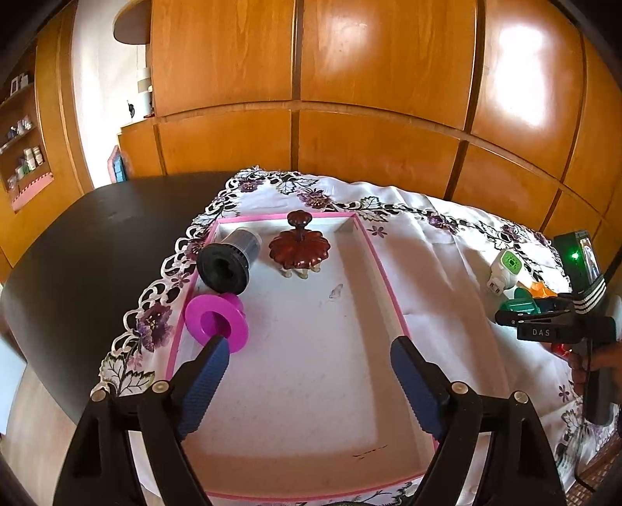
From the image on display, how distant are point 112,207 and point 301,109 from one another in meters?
0.501

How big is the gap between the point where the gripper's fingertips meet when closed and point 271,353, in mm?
82

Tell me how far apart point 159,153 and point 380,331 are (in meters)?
0.696

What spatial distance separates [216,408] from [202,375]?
0.109 meters

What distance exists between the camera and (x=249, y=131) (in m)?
0.469

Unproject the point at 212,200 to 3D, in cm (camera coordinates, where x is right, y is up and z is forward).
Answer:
(-17.8, 13.1, 40.0)

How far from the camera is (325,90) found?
0.388 meters

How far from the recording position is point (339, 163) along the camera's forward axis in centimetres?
49.9

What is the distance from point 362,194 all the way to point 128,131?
741 millimetres

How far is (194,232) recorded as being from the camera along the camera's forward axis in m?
0.329

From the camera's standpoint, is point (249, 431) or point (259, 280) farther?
point (259, 280)

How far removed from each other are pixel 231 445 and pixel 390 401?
0.129m

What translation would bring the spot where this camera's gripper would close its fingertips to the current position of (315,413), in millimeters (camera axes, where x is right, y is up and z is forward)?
(5, -73, 29)

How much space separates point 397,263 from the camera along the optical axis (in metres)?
0.291

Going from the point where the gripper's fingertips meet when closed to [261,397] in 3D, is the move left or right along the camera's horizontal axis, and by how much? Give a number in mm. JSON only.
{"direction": "left", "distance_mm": 37}

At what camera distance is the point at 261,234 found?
0.313m

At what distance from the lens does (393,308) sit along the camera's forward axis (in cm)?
20.4

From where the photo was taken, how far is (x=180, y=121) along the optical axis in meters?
0.453

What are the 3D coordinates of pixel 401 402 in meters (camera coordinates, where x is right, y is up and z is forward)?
(0.075, -0.106, 0.164)

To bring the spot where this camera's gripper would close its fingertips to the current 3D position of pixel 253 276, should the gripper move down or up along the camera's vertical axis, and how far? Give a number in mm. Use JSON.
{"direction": "up", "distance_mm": 30}

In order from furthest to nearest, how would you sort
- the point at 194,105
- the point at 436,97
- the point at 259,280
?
the point at 194,105 → the point at 436,97 → the point at 259,280

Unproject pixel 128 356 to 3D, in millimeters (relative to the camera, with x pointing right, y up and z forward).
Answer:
(-180, -84, 178)

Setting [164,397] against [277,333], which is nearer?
[164,397]

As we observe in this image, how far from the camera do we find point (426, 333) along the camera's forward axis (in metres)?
0.217

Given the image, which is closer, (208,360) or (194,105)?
(208,360)

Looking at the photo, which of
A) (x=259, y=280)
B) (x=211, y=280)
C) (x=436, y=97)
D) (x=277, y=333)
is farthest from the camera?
(x=436, y=97)

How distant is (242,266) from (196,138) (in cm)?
47.8
